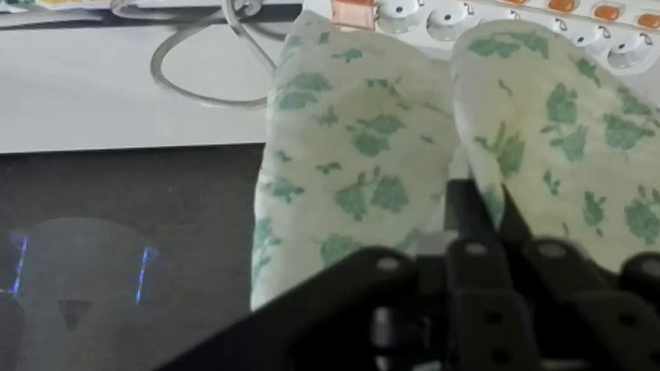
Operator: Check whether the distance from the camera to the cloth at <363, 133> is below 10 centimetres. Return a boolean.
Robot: False
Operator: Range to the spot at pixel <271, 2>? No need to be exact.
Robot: ~52 centimetres
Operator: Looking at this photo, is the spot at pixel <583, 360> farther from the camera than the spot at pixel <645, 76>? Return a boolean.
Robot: False
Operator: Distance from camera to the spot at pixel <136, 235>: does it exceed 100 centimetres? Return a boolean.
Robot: False
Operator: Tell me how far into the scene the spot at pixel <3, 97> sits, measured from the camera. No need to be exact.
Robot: ~61 centimetres
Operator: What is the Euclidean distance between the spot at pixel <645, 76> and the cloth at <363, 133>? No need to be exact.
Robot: ~51 centimetres
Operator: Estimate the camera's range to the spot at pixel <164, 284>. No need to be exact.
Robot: ~65 centimetres
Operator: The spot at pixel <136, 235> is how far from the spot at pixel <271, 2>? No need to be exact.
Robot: ~30 centimetres
